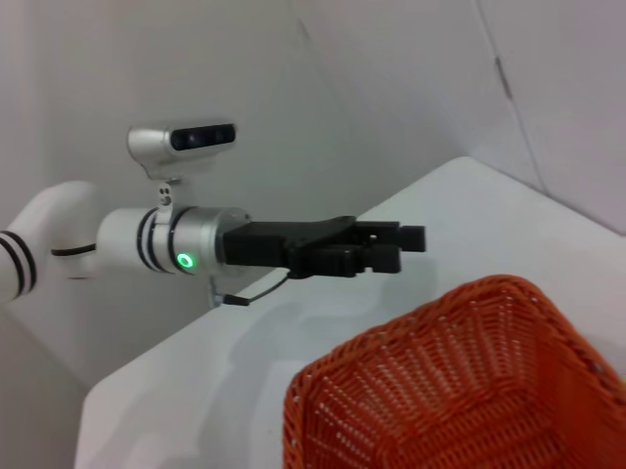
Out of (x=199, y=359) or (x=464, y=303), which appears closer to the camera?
(x=464, y=303)

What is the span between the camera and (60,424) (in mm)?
1065

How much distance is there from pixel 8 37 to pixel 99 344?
1.691 ft

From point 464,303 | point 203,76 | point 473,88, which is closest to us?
point 464,303

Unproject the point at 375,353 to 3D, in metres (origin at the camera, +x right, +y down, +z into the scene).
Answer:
(0.042, 0.089, 0.448)

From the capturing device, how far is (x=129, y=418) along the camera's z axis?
2.205 feet

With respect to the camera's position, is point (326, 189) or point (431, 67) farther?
point (326, 189)

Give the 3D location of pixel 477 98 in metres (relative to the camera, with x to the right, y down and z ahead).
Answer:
(0.166, -0.145, 0.627)

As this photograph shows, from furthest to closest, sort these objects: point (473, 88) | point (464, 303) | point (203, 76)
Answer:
point (203, 76), point (473, 88), point (464, 303)

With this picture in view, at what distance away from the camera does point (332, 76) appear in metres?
0.94

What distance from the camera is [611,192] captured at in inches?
20.36

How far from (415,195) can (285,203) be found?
1.021ft

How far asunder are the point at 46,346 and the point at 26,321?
59mm

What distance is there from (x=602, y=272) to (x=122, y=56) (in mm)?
664

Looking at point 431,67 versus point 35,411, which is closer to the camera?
point 431,67

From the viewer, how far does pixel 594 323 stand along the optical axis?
47.2cm

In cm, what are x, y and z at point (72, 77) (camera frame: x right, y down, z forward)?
(-33.4, -21.5, 81.0)

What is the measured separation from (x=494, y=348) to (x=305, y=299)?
28.2 centimetres

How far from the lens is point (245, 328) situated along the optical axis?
2.309 ft

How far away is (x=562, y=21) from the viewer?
0.45m

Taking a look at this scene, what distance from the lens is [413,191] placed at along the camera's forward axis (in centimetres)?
77.3

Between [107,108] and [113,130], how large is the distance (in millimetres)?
31

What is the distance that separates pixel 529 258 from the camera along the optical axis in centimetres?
56.6
